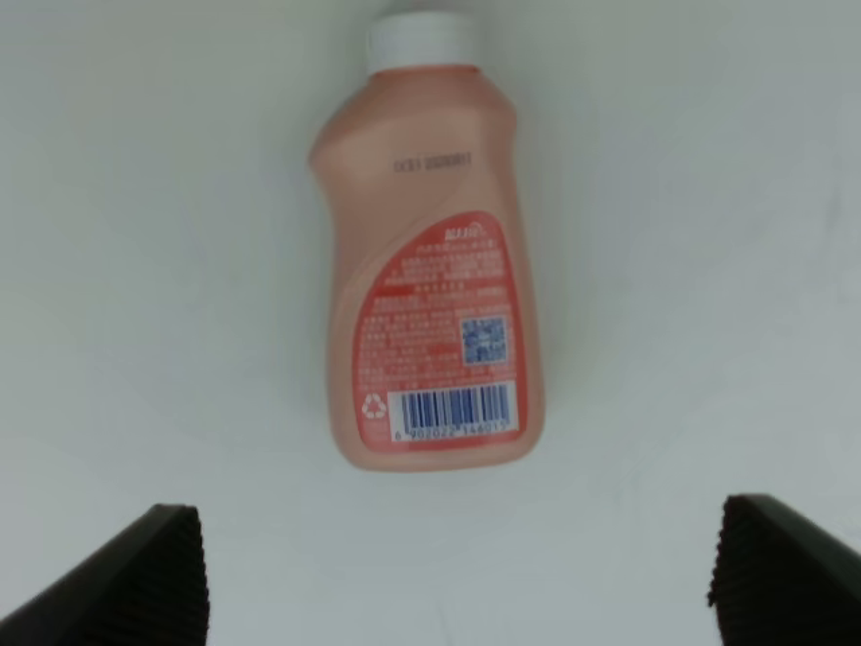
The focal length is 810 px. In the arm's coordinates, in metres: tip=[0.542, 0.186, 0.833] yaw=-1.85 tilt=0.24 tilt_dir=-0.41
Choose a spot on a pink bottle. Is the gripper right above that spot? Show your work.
Pink bottle: at (437, 384)
Where the gripper would land: (441, 407)
Gap right in the image ≈ -0.001 m
Gap up in the image ≈ 0.006 m
Image right, in the arm's axes = (cos(yaw), sin(yaw)) = (cos(-1.85), sin(-1.85)) = (-0.276, -0.961)
Image up, in the arm's axes = (-sin(yaw), cos(yaw)) = (0.961, -0.276)
Move = gap right × image right + gap up × image up = -0.001 × (-0.276, -0.961) + 0.006 × (0.961, -0.276) = (0.006, -0.001) m
Goal = tip + move = (0.542, 0.186) + (0.006, -0.001) = (0.548, 0.185) m
Distance to move = √(0.006² + (-0.001)²) = 0.006 m
Lined up (within 0.02 m)? 0.006 < 0.02, so yes
